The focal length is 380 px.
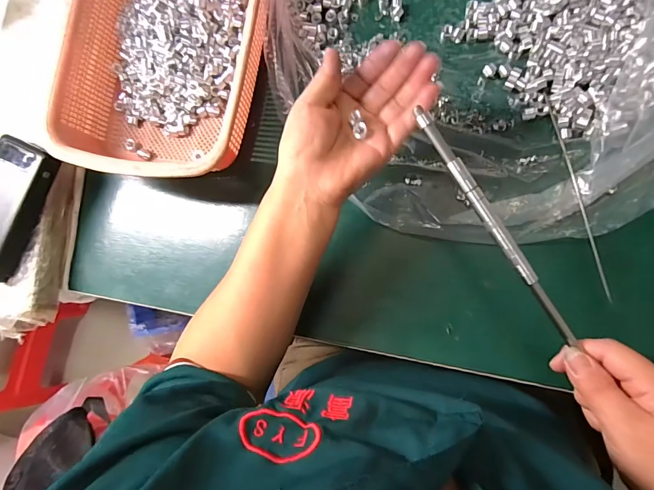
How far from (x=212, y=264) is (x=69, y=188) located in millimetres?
202

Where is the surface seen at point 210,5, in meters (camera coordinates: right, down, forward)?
(-0.131, -0.270, 0.433)

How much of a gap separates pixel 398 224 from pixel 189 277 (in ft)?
0.795

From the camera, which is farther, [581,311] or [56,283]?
[56,283]

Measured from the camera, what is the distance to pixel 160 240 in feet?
1.469

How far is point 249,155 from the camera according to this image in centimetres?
43.4

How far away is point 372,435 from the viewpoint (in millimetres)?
218

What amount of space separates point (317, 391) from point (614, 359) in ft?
0.703

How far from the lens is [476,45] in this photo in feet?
1.309

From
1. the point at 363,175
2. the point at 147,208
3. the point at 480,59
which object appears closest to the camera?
the point at 363,175

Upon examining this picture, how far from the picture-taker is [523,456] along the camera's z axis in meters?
0.213

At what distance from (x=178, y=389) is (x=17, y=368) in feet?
3.649

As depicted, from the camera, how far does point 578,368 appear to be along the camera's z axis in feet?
0.926

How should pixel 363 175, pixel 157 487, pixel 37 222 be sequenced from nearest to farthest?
1. pixel 157 487
2. pixel 363 175
3. pixel 37 222

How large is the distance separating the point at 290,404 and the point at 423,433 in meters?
0.081

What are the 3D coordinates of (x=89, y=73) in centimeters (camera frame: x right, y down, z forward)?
(-26.8, -19.4, 43.4)

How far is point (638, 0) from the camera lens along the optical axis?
343 mm

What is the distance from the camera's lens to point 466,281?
1.258ft

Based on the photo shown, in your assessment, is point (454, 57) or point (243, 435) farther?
point (454, 57)

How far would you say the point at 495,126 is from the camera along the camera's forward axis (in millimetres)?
385

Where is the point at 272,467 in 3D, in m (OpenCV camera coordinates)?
(-0.029, 0.118, 0.205)

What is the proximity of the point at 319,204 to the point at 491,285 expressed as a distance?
19.3 cm

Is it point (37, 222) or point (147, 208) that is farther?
point (147, 208)
